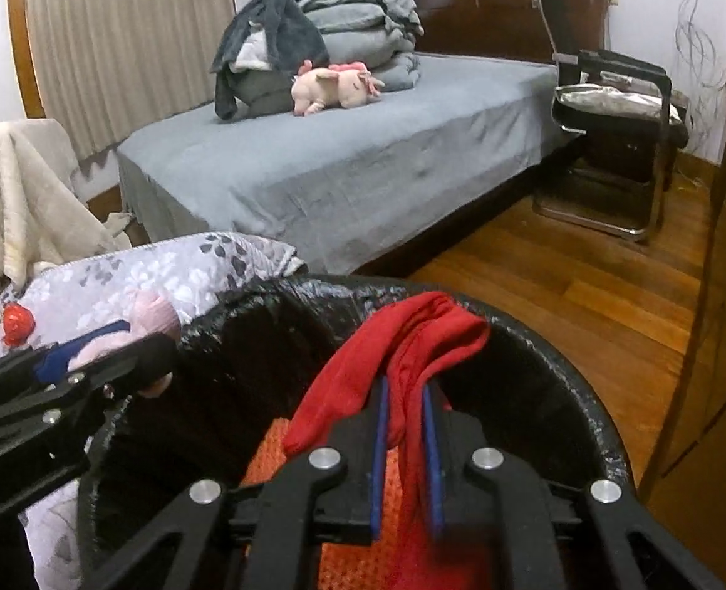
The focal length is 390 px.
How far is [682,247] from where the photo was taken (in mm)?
1064

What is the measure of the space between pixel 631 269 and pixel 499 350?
109.4cm

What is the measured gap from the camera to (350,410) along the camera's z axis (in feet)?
0.364

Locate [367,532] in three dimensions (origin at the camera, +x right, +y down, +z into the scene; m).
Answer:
(0.000, 0.045, 0.064)

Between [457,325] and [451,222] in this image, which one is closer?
[457,325]

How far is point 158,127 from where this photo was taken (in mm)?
1639

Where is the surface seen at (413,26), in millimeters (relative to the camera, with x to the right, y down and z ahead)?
(178, -1122, 1310)

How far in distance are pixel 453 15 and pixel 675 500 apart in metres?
2.658

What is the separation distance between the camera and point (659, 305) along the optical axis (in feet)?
2.907

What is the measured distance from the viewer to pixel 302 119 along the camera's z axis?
43.81 inches

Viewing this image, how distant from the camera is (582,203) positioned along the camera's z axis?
134.0cm

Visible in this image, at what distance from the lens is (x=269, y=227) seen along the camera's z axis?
0.771 m

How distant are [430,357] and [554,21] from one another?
4.543 feet

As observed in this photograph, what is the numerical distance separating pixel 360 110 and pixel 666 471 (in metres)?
1.186

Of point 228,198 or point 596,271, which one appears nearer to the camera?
point 228,198

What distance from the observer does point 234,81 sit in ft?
4.327

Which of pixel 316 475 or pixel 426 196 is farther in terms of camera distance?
pixel 426 196

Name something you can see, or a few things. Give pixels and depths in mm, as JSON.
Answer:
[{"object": "red sock", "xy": [403, 345], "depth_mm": 126}]
